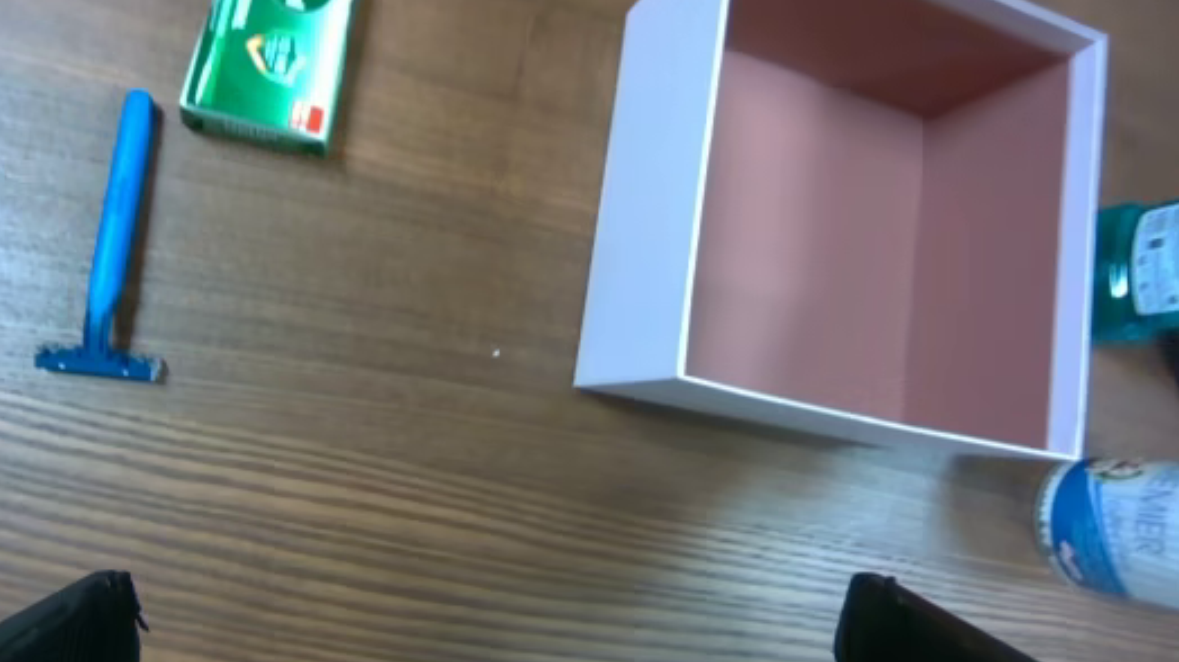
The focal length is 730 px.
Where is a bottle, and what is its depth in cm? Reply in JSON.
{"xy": [1153, 237], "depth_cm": 38.8}
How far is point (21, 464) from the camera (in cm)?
27.2
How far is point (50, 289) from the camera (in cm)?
28.0
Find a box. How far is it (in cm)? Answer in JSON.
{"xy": [838, 293], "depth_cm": 38.1}
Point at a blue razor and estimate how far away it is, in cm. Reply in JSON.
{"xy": [88, 359], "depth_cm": 27.3}
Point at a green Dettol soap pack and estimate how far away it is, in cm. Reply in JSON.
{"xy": [262, 79], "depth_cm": 28.3}
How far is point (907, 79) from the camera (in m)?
0.37
